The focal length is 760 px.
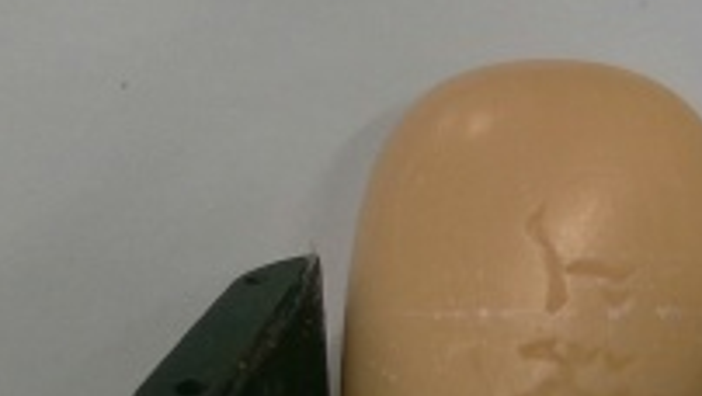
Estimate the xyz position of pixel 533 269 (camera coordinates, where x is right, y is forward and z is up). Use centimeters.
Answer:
(2.0, 7.9, -0.8)

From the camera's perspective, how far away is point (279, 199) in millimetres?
128

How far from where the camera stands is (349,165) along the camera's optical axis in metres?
0.13

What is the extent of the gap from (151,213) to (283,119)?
0.03 meters

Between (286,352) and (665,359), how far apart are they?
4.0 cm

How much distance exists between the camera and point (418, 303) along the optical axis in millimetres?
81

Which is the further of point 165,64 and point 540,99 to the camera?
point 165,64

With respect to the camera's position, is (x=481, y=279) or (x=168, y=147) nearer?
(x=481, y=279)

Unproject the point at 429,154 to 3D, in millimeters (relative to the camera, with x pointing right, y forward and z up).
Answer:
(10, 91, 5)

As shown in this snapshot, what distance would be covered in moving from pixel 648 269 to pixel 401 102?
65 mm

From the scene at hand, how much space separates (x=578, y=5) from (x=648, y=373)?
0.280 ft

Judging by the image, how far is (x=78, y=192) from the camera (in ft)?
0.44

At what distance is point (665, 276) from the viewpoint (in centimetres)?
7.8

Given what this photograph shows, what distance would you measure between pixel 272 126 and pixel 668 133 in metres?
0.07

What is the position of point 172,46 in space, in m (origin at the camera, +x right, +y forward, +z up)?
(-0.031, 0.144, 0.027)

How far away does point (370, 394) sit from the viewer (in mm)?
80

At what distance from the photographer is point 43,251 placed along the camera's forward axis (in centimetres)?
12.9

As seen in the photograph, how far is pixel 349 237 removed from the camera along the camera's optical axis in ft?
0.40

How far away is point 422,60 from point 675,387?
0.08 m

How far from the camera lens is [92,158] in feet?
0.45

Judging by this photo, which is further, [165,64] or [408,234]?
[165,64]
